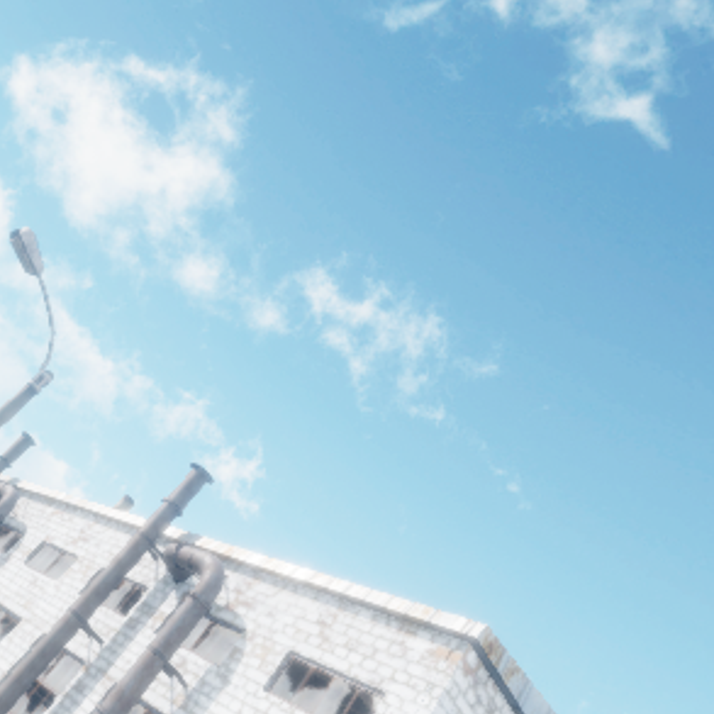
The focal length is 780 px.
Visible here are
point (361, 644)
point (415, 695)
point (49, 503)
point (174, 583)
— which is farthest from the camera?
point (49, 503)

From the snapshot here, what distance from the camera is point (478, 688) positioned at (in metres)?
16.3

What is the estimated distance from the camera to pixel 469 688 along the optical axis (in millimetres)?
16127

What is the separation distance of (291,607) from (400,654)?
3.46 m

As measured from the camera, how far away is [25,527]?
28.8 metres

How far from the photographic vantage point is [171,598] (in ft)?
70.2

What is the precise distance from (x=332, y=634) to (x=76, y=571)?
11.0 m

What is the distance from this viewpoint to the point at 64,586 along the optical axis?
79.7 ft

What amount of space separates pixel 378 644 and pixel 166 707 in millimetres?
5426

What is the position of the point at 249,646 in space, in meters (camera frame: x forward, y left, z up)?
(18.64, 2.72, -6.76)

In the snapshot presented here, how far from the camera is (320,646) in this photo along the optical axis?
17706 millimetres

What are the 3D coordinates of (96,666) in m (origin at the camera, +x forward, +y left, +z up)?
(20.51, 7.12, -8.20)

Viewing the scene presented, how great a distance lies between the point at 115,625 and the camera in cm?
2155

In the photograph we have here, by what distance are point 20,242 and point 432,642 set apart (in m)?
11.3

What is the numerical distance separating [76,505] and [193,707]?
12.0 meters

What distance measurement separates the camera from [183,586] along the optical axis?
21.6 meters

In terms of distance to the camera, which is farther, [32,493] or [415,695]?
[32,493]

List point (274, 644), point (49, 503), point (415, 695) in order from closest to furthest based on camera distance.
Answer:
point (415, 695), point (274, 644), point (49, 503)

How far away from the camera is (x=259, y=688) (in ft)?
57.5

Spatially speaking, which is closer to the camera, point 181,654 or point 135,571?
point 181,654

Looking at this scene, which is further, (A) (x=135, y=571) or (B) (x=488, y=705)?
(A) (x=135, y=571)

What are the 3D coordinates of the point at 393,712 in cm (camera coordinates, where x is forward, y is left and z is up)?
(1563, -50, -672)

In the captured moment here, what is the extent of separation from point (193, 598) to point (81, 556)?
823 cm
